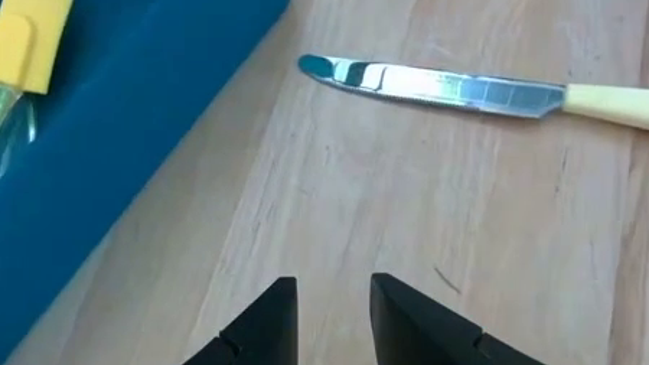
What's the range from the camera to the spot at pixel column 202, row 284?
17.3 cm

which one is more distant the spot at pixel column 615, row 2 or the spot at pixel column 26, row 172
The spot at pixel column 615, row 2

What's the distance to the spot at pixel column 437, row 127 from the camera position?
19.3 cm

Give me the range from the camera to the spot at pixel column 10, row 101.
19.8 cm

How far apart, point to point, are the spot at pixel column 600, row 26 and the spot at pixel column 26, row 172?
22.2 cm

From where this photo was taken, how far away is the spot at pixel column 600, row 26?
20.6 cm

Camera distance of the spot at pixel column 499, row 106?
19.0 cm

